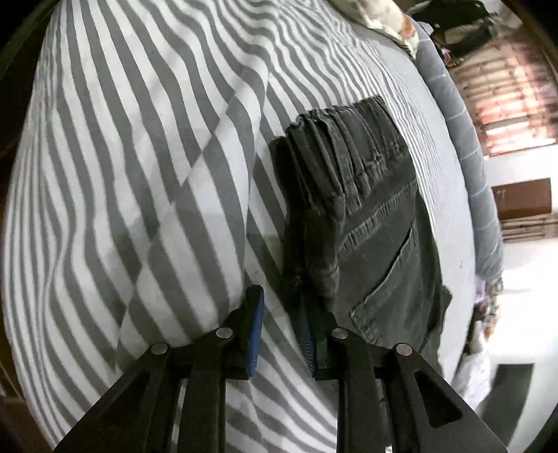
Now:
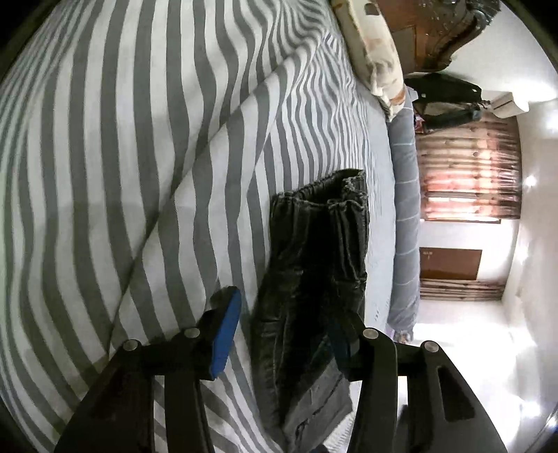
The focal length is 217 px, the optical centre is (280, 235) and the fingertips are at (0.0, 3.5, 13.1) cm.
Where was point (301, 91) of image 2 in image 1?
[279, 44]
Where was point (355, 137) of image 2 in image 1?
[370, 73]
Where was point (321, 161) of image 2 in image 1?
[326, 98]
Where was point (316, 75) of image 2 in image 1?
[291, 26]
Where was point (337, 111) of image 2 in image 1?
[332, 51]
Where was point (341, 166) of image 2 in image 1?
[358, 99]
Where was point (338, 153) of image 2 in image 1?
[350, 88]
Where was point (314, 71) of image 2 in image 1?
[287, 24]
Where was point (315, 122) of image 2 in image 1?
[308, 66]
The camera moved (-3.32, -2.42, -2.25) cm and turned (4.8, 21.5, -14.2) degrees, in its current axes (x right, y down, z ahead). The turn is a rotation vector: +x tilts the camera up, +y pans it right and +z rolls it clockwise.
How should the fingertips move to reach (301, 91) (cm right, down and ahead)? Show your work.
In image 1: (279, 44)
Lens distortion: too large to triangulate
Depth by eye ≈ 15.5 cm
Right of the camera ≈ 1.8 cm
Down from the camera ≈ -12.3 cm
Offset = (right, down, depth) - fingertips = (1.8, -12.3, 15.5) - (0.0, 3.5, 13.1) = (1.8, -15.8, 2.4) cm
Is that point where the fingertips would close? no
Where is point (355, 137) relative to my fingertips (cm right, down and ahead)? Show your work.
In image 1: (370, 73)
Lens distortion: too large to triangulate
Depth by eye ≈ 27.7 cm
Right of the camera ≈ 10.9 cm
Down from the camera ≈ -14.2 cm
Offset = (right, down, depth) - fingertips = (10.9, -14.2, 27.7) - (0.0, 3.5, 13.1) = (10.9, -17.7, 14.6) cm
Is that point where the fingertips would close? no
